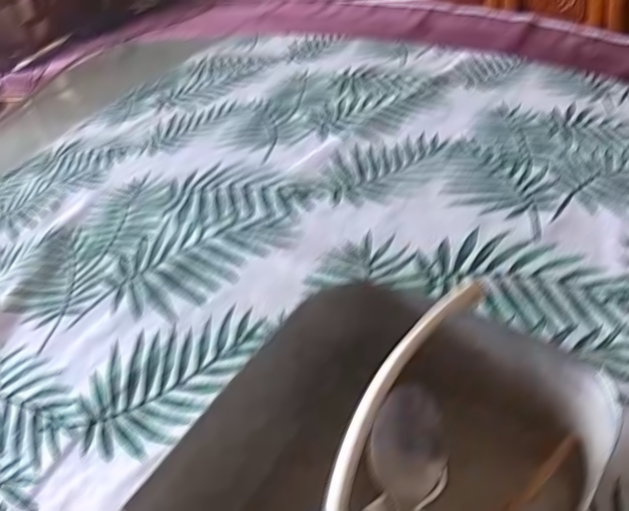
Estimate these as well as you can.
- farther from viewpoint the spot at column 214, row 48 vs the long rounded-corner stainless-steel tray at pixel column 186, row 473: The spot at column 214, row 48
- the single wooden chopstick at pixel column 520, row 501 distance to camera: 18.3 centimeters
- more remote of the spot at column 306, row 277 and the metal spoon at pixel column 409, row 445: The spot at column 306, row 277
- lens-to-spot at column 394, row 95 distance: 48.5 centimeters
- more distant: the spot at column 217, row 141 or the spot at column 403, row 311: The spot at column 217, row 141
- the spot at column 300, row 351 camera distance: 21.2 centimeters
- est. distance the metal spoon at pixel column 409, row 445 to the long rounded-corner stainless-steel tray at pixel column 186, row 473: 7.9 centimeters
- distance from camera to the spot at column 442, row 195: 35.2 centimeters
